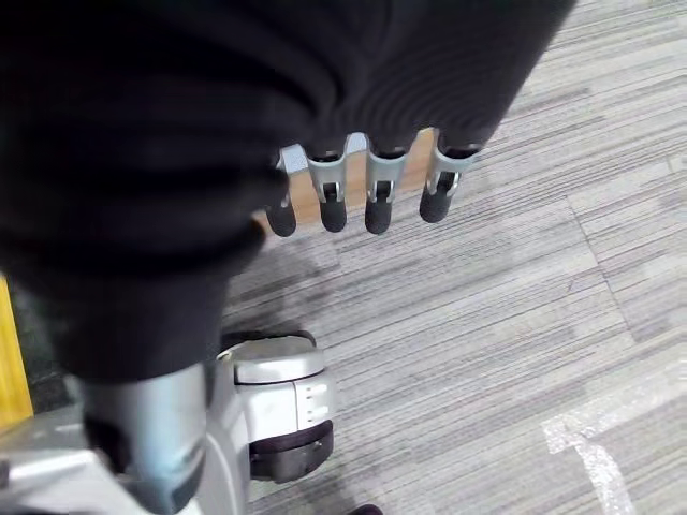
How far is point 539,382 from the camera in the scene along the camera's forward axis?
0.594 m

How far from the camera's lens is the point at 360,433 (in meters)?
0.564

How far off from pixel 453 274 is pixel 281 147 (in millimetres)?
599

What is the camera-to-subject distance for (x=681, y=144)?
690mm

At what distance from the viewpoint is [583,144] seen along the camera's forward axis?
67.8 cm

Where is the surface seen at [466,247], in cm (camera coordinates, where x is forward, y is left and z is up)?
(62.9, -26.0, 4.9)

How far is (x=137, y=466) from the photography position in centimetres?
12.9

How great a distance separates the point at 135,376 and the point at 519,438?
0.658 metres

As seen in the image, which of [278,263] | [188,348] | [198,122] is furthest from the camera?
[278,263]

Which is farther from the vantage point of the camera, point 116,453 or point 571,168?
point 571,168

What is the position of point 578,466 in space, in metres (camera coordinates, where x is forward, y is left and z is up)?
(0.573, -0.428, -0.328)

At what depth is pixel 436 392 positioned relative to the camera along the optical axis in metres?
0.583

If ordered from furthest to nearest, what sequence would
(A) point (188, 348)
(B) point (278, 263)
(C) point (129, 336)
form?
(B) point (278, 263) > (A) point (188, 348) > (C) point (129, 336)

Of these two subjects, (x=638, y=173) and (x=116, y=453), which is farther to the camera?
(x=638, y=173)

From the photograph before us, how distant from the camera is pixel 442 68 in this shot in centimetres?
6.7

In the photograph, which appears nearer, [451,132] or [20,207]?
[20,207]

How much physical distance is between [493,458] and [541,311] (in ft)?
0.885

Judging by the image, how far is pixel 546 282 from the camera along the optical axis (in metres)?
0.626

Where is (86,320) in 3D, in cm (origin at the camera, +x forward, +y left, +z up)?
(7.7, 5.4, -1.0)

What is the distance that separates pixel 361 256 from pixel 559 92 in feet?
1.787

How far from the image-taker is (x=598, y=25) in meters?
0.729

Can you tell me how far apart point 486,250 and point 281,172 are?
631mm

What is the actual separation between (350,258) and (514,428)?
0.405 meters
